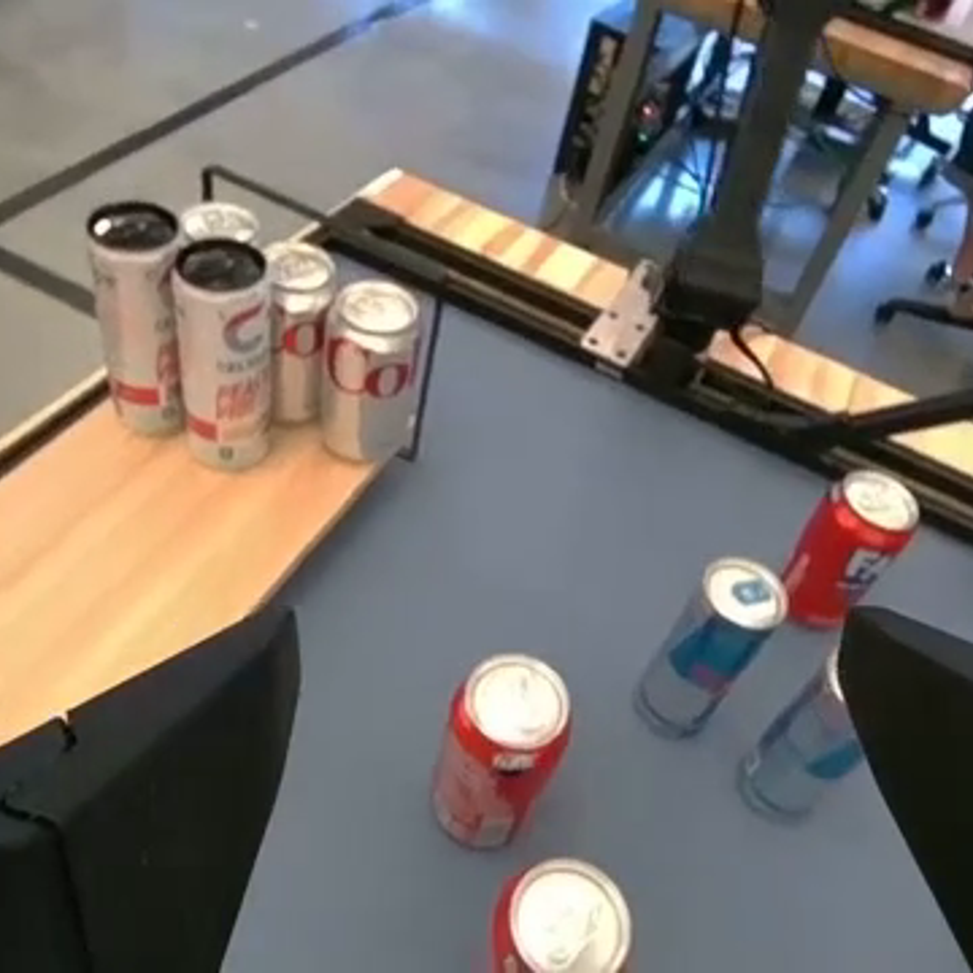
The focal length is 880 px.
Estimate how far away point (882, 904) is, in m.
0.546
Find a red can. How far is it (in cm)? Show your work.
Pixel: (863, 522)
Edges: (808, 519), (876, 576)
Span in pixels = sqrt((876 - 808)^2 + (576 - 519)^2) = 89 px
True span ≈ 6.3 cm
Distance from the camera = focal length * true span / span in pixels = 880 * 6.3 / 89 = 62.3 cm
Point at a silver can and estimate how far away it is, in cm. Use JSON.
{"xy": [131, 231], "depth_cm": 53.3}
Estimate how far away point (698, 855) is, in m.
0.545
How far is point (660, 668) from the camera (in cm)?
57.3
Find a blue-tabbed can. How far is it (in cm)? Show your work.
Pixel: (736, 609)
Edges: (674, 627), (744, 669)
Span in pixels = sqrt((744 - 674)^2 + (669 - 627)^2) = 82 px
True span ≈ 4.8 cm
Distance from the camera = focal length * true span / span in pixels = 880 * 4.8 / 82 = 51.5 cm
